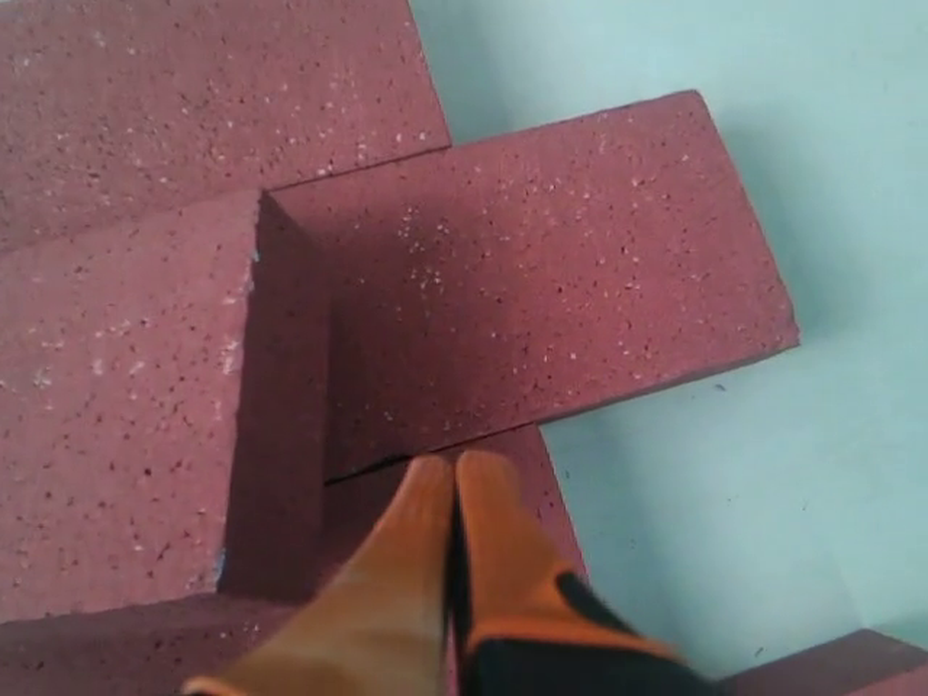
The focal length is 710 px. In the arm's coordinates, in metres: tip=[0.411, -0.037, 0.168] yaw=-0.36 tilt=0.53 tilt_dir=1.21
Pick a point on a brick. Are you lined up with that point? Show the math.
Brick: pixel (540, 274)
Spot straight below the gripper: (450, 471)
Error right in the image ≈ 0.035 m
Error up in the image ≈ 0.077 m
Image right, in the arm's axes = (cos(yaw), sin(yaw)) = (cos(-0.36), sin(-0.36)) = (0.936, -0.352)
Image up, in the arm's axes = (-sin(yaw), cos(yaw)) = (0.352, 0.936)
Move = error right × image right + error up × image up = 0.035 × (0.936, -0.352) + 0.077 × (0.352, 0.936) = (0.060, 0.060) m
Target = tip + move = (0.411, -0.037) + (0.060, 0.060) = (0.471, 0.023) m
Distance to move = √(0.060² + 0.060²) = 0.085 m
Lined up (within 0.02 m)? 0.085 ≥ 0.02, so no
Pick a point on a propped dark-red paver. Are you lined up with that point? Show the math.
Propped dark-red paver: pixel (137, 416)
Spot straight below the gripper: (450, 471)
Error right in the image ≈ -0.083 m
Error up in the image ≈ 0.017 m
Image right, in the arm's axes = (cos(yaw), sin(yaw)) = (cos(-0.36), sin(-0.36)) = (0.936, -0.352)
Image up, in the arm's axes = (-sin(yaw), cos(yaw)) = (0.352, 0.936)
Move = error right × image right + error up × image up = -0.083 × (0.936, -0.352) + 0.017 × (0.352, 0.936) = (-0.072, 0.045) m
Target = tip + move = (0.411, -0.037) + (-0.072, 0.045) = (0.339, 0.008) m
Distance to move = √((-0.072)² + 0.045²) = 0.085 m
Lined up (within 0.02 m)? 0.085 ≥ 0.02, so no
